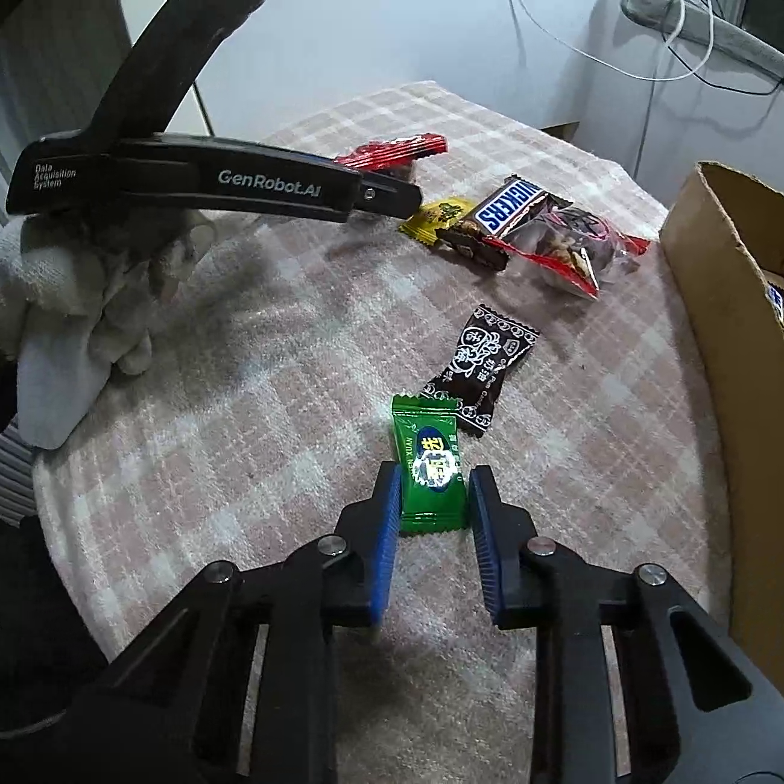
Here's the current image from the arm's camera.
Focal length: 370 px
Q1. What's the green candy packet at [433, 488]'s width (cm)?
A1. 1.9

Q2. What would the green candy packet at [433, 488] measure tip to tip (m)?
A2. 0.047

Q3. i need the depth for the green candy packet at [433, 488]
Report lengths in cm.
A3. 12.0

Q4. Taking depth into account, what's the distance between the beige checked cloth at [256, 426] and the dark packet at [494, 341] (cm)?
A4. 10.0

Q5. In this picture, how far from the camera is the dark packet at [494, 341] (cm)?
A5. 14.4

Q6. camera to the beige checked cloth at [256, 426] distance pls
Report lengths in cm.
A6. 13.5

